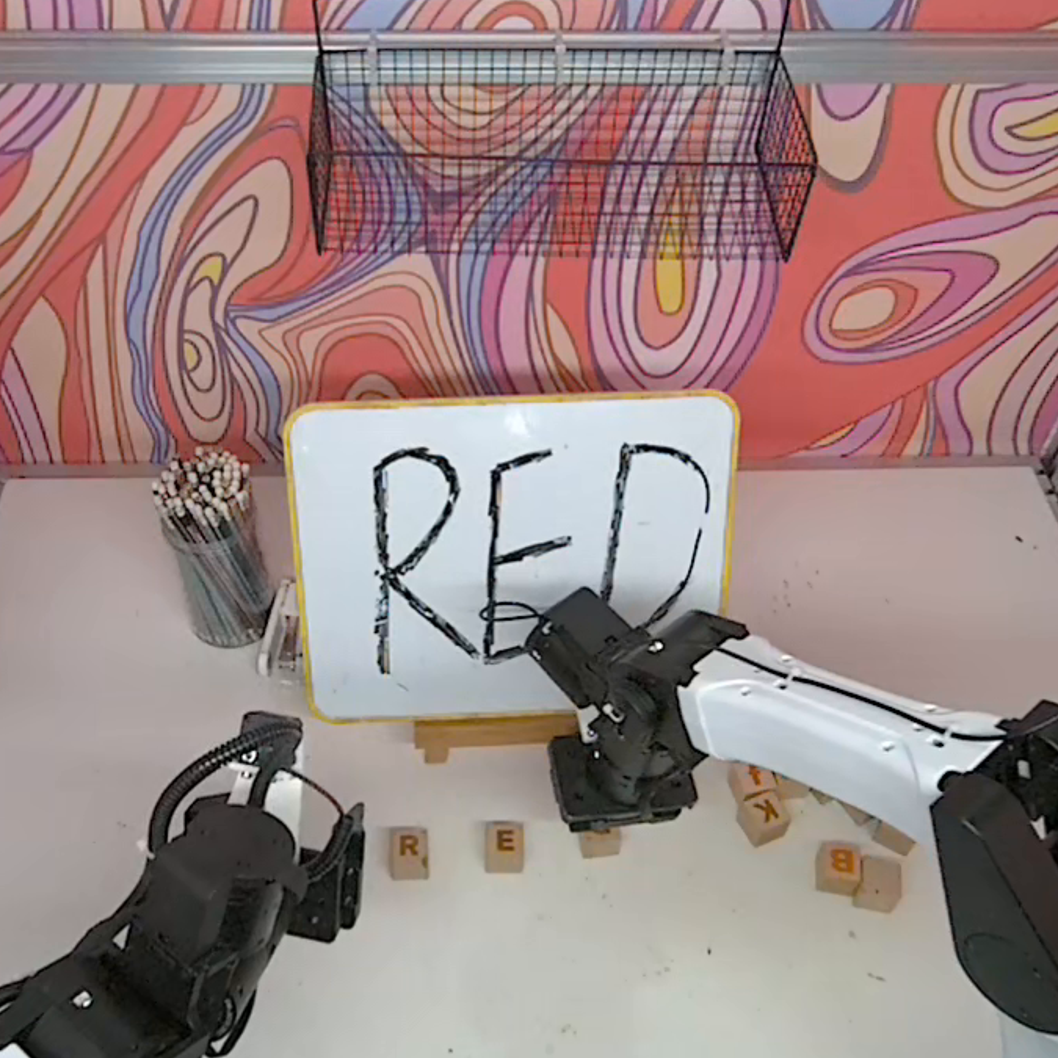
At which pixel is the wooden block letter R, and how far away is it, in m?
(409, 853), 0.918 m
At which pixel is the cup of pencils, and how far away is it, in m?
(206, 503), 0.947 m
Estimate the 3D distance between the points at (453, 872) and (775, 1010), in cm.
26.7
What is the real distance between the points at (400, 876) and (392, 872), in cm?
1.0
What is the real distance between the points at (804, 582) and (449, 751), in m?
0.400
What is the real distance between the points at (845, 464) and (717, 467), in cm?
43.4
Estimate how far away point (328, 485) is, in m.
0.882
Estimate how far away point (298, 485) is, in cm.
88.1
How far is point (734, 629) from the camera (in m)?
0.688
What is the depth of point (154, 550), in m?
0.988
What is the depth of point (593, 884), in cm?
92.8
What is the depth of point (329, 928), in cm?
71.1
